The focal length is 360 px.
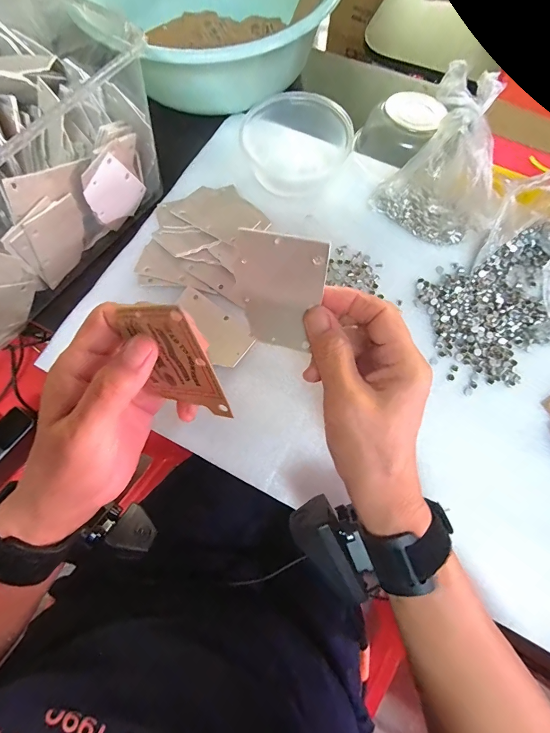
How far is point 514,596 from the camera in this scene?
271mm

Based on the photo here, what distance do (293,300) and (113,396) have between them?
0.12 m

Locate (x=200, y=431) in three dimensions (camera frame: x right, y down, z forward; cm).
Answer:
(-6.6, 5.7, 31.3)

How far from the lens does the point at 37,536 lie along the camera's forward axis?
209mm

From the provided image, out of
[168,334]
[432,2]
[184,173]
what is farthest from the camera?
[432,2]

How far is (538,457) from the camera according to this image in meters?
0.30

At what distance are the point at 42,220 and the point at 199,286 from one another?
0.448 ft

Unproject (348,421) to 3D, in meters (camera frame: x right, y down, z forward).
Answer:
(0.041, 0.031, 0.198)

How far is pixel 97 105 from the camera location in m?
0.34

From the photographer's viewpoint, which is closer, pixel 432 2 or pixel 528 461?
pixel 528 461

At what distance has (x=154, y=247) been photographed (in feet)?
1.18

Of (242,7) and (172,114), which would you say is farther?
(242,7)

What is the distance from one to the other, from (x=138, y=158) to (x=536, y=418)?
0.45 meters

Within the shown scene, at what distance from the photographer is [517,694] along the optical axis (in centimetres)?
19.9

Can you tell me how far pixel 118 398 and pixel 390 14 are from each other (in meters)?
0.78

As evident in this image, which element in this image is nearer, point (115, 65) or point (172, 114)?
point (115, 65)

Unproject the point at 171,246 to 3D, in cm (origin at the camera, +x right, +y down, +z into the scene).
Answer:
(-10.3, -12.0, 35.4)

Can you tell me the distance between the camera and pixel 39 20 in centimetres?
37.4

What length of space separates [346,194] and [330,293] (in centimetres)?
23.0

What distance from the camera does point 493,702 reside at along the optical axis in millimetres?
197

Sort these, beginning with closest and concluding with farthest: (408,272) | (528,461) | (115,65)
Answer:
1. (115,65)
2. (528,461)
3. (408,272)

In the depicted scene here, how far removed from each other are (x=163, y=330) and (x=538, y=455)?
1.033 ft

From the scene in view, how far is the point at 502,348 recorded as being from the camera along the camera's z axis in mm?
322
